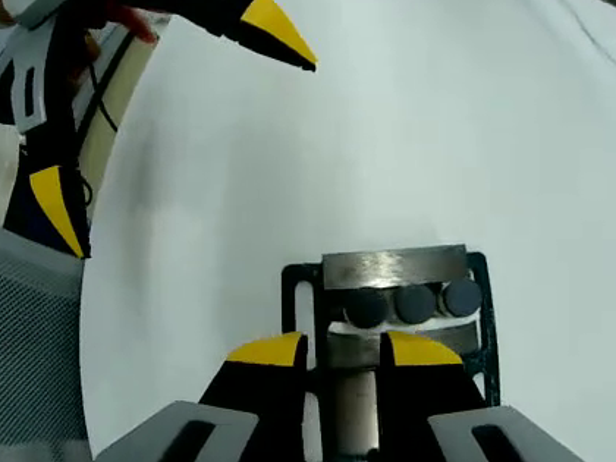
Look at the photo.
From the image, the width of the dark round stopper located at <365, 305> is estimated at 18 mm.
